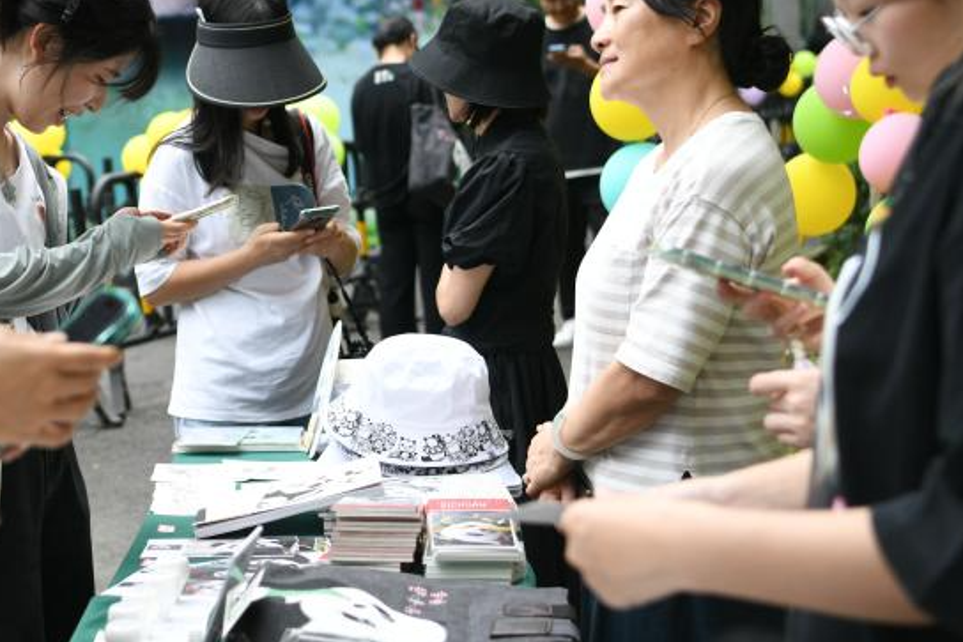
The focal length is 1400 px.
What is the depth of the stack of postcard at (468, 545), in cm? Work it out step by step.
Edge pixels: (421, 558), (526, 558)
True size ≈ 16.6 cm
Size in pixels = 526 − 421 = 105 px
Depth = focal length × true size / size in pixels = 1400 × 16.6 / 105 = 221.3 cm
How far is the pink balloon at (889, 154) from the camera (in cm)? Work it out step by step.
Edge pixels: (913, 112), (873, 195)
True size ≈ 21.9 cm
Size in pixels = √((913 − 873)² + (195 − 112)²) = 92 px
Depth = focal length × true size / size in pixels = 1400 × 21.9 / 92 = 333.3 cm
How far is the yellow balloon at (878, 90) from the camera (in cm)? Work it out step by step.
Edge pixels: (860, 59), (917, 112)
True size ≈ 19.1 cm
Size in pixels = √((917 − 860)² + (112 − 59)²) = 78 px
Depth = focal length × true size / size in pixels = 1400 × 19.1 / 78 = 342.8 cm
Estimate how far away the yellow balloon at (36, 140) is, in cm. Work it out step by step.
Edge pixels: (12, 129), (67, 131)
True size ≈ 28.1 cm
Size in pixels = √((67 − 12)² + (131 − 129)²) = 55 px
Depth = focal length × true size / size in pixels = 1400 × 28.1 / 55 = 715.3 cm
